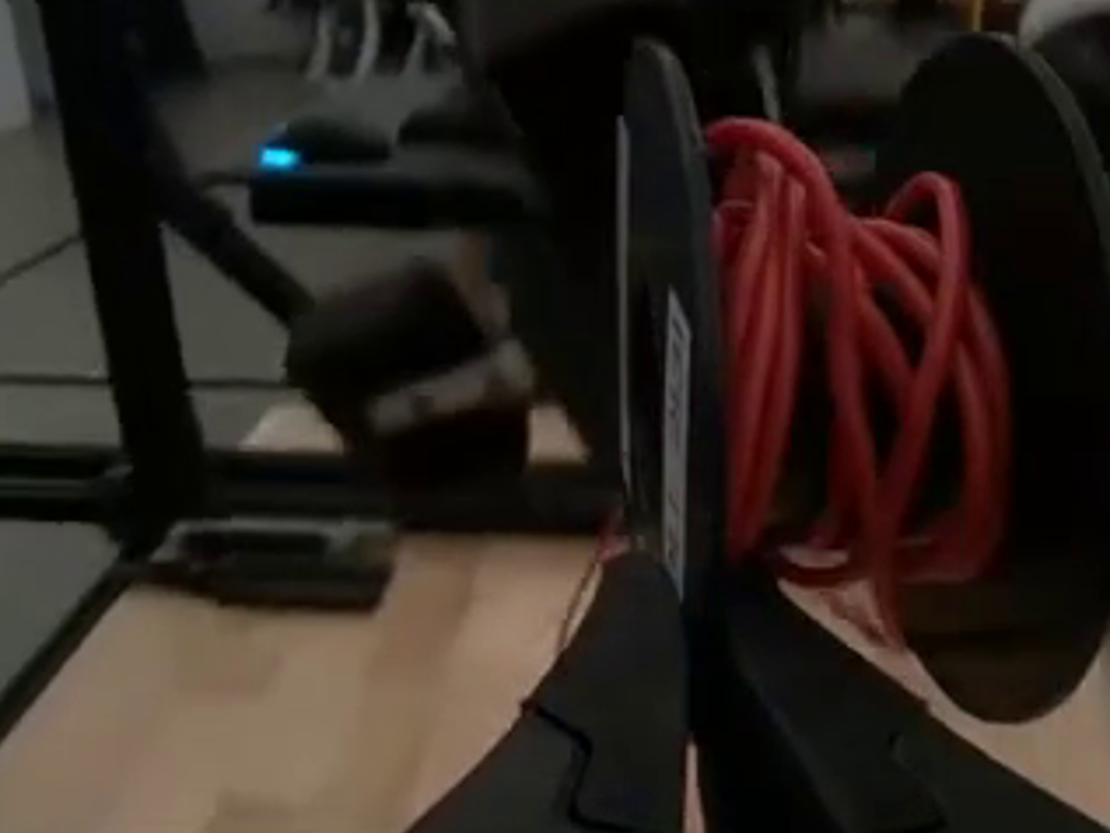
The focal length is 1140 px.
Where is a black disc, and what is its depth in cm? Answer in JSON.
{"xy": [1006, 635], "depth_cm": 12.2}
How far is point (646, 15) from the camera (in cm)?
22.6
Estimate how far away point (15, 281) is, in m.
3.618
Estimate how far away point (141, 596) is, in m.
0.648
